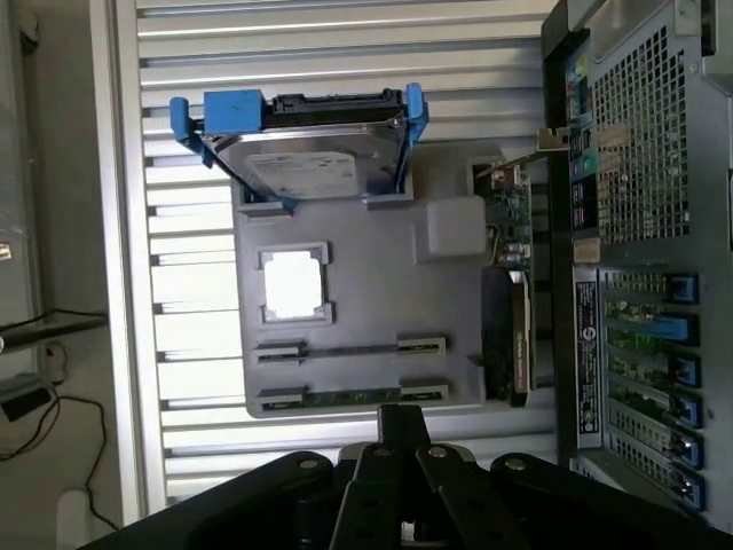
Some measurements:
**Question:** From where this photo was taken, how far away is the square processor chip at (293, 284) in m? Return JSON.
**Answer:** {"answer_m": 0.344}

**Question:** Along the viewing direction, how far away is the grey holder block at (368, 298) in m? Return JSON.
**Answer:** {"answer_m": 0.357}

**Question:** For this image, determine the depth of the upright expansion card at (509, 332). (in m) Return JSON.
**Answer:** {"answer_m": 0.291}

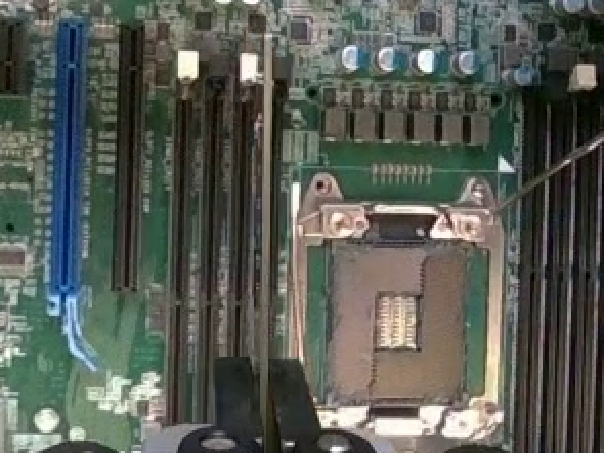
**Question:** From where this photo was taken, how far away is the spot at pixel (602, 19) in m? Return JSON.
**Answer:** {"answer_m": 0.301}

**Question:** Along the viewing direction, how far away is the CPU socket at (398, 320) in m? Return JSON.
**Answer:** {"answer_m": 0.296}

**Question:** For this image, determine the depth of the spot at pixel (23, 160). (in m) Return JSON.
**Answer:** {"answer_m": 0.265}

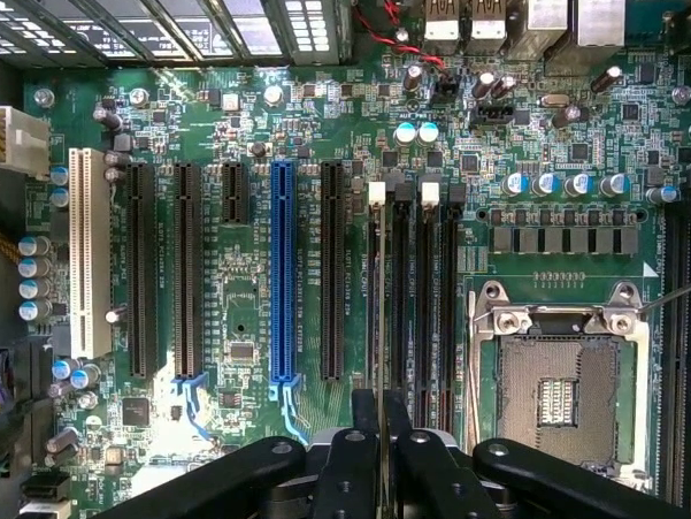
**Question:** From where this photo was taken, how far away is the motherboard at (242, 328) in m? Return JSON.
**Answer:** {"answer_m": 0.195}

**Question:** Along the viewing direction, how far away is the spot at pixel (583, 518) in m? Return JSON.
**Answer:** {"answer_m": 0.083}

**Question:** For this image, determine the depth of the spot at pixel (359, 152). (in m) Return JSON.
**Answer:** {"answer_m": 0.193}

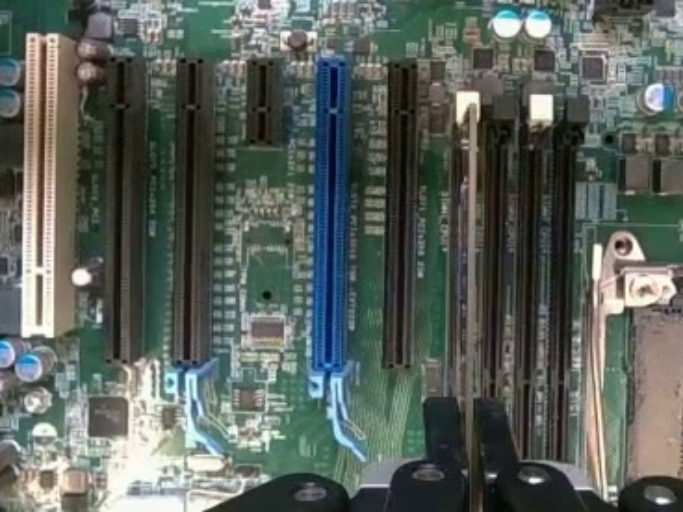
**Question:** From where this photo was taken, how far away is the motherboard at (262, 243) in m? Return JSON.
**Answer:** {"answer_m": 0.225}

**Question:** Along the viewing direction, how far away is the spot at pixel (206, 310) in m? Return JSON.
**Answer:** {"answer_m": 0.223}

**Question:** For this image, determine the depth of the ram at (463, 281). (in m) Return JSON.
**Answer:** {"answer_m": 0.216}

